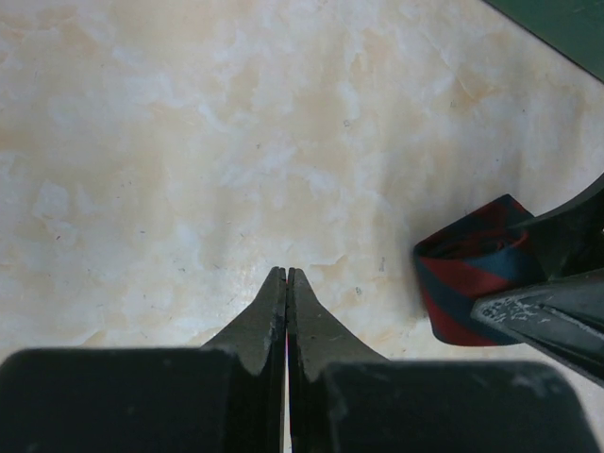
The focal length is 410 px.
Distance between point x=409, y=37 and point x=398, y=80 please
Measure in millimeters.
Estimated: 32 mm.
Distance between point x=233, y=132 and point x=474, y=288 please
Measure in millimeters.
Estimated: 165 mm.
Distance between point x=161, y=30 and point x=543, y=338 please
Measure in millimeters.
Estimated: 260 mm.
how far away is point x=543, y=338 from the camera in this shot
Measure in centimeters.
Close to 22.7 cm.
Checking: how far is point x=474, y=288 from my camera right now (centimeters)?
About 24.2 cm from the camera.
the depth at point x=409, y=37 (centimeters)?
About 28.4 cm.
